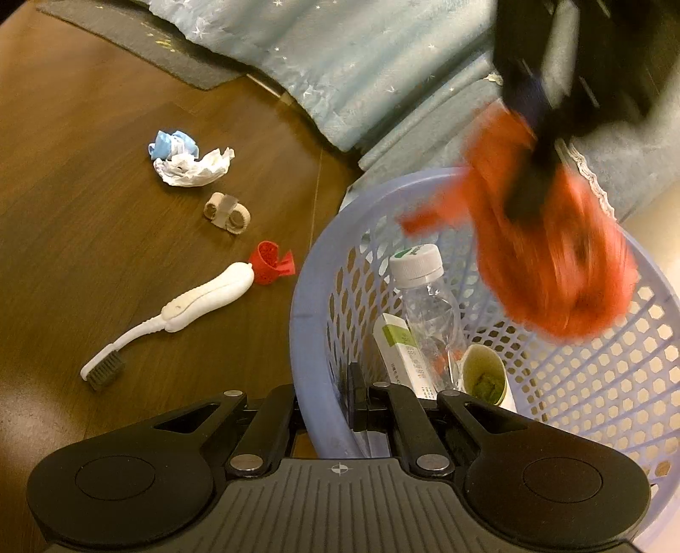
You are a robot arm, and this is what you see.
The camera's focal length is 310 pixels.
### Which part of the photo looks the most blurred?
The orange-red item and the dark shape in front of it at the upper right are the most blurred.

### Depth estimate for the toothbrush @ (200, 302), please. Roughly is fine. Tell me briefly.
About 24 cm from the camera.

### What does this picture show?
A gripper's view of a lavender plastic basket holding various items, with more small objects scattered on a brown wood-look floor beside a pale blue curtain-like fabric.

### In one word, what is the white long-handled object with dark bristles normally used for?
Brushing

